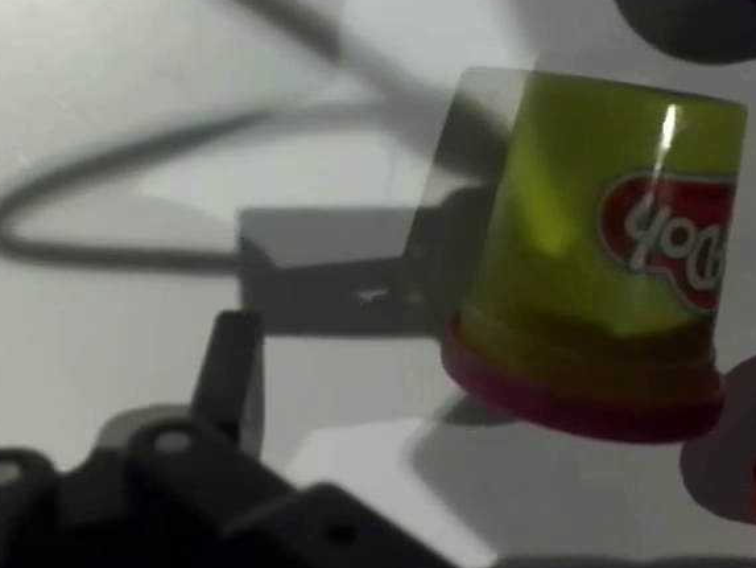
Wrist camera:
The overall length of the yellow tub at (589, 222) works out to 5.7 centimeters.
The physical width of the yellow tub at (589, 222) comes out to 4.0 centimeters.
